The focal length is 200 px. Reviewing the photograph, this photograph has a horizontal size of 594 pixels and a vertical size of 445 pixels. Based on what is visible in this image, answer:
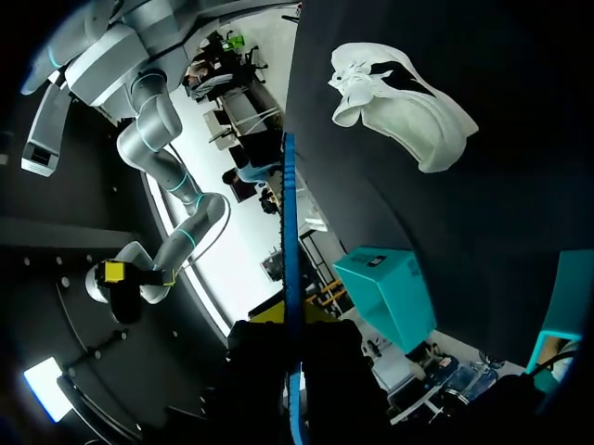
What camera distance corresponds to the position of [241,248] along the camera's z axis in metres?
3.193

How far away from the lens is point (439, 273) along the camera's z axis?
37.8 centimetres

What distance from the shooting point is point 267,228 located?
3.255 m

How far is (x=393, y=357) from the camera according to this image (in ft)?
7.715

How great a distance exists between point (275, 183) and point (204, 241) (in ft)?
5.199

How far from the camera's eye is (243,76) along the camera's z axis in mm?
2126

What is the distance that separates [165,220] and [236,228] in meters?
1.255

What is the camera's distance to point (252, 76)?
2715 millimetres

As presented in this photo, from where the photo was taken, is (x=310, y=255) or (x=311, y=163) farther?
(x=310, y=255)

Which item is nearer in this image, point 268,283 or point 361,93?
point 361,93

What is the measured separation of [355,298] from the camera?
796mm

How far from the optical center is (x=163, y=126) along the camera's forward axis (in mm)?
346

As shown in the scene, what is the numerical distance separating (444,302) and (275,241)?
9.712 ft

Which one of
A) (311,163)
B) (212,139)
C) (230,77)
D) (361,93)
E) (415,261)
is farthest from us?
(212,139)

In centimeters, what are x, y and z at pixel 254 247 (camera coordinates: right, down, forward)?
(-67.7, 34.6, 321.6)

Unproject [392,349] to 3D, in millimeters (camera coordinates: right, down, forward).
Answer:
(1643, 2070, 2561)

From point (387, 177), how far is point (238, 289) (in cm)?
321.8
